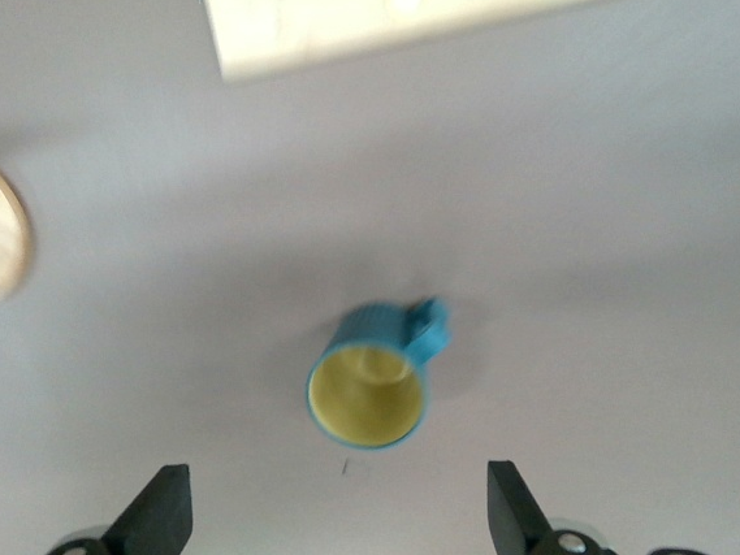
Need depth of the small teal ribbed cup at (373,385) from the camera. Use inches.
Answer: 15.8 inches
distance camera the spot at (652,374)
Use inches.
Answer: 15.9 inches
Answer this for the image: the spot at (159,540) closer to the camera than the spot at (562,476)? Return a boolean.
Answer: True
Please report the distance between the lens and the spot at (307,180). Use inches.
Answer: 15.4 inches
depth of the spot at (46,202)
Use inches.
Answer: 16.6 inches
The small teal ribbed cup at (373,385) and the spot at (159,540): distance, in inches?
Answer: 11.0 inches
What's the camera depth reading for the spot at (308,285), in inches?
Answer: 16.3 inches
